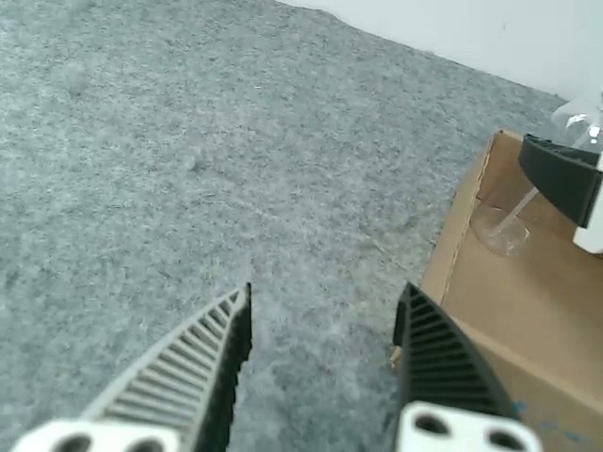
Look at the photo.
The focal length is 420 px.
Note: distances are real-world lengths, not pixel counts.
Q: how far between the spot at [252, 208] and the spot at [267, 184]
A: Approximately 2.1 cm.
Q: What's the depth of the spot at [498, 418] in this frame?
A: The spot at [498, 418] sits about 8.0 cm away.
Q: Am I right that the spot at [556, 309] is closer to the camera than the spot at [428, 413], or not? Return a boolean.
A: false
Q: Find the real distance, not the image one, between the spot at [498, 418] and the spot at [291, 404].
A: Straight line: 11.1 cm.
